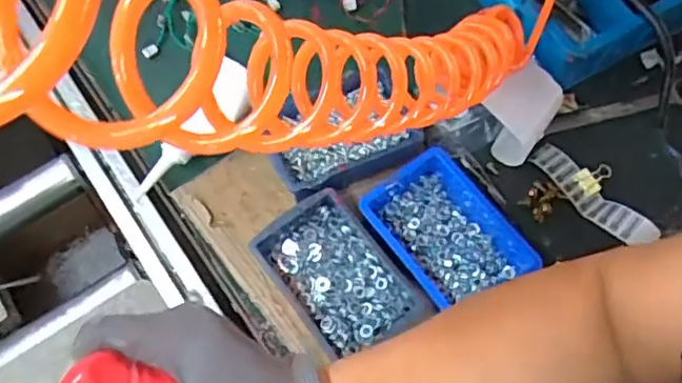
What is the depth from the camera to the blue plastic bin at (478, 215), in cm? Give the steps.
Edges: (415, 157), (513, 277)
True span across the view ≈ 14.3 cm
Span in pixels = √((513 − 415)² + (277 − 157)²) = 155 px
Focal length ≈ 620 px
Distance from the camera = focal length × true span / span in pixels = 620 × 14.3 / 155 = 57.2 cm
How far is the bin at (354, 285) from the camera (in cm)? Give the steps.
Edges: (296, 204), (392, 337)
True span across the view ≈ 14.8 cm
Span in pixels = √((392 − 296)² + (337 − 204)²) = 164 px
Distance from the camera = focal length × true span / span in pixels = 620 × 14.8 / 164 = 56.0 cm
